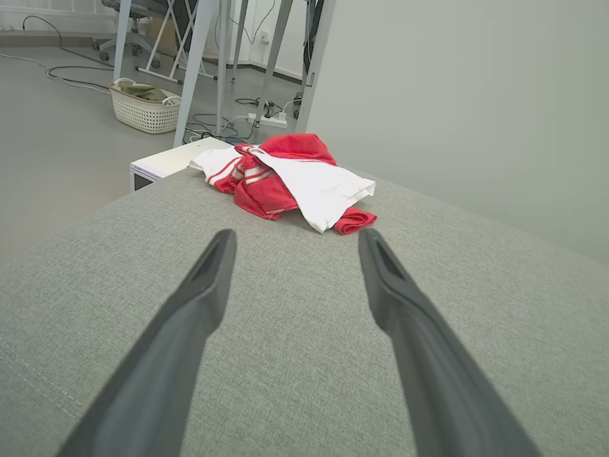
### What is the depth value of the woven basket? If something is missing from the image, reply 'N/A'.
The distance between the lens and the woven basket is 1.24 meters.

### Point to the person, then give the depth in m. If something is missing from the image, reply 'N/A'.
N/A

